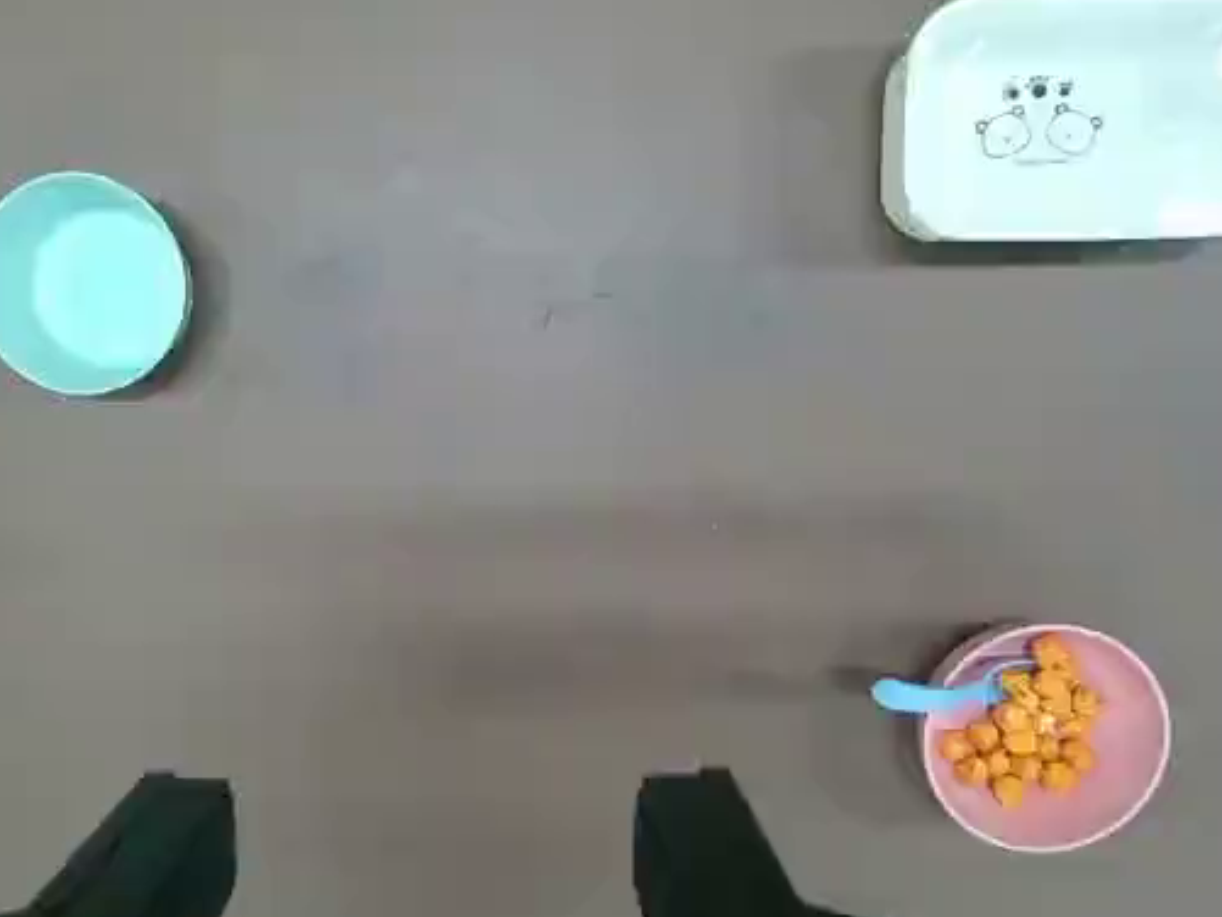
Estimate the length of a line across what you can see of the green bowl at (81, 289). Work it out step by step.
Real span ≈ 12.0 cm
Edges: (80, 174), (80, 393)
Apparent span = 393 - 174 = 219 px
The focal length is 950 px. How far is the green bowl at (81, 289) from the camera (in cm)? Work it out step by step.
Distance = focal length × real span / apparent span = 950 × 12.0 / 219 = 52.1 cm
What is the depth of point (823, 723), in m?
0.582
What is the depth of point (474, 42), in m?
0.528
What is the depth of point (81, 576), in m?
0.581
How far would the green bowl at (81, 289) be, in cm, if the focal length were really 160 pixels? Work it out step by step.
Distance = focal length × real span / apparent span = 160 × 12.0 / 219 = 8.8 cm
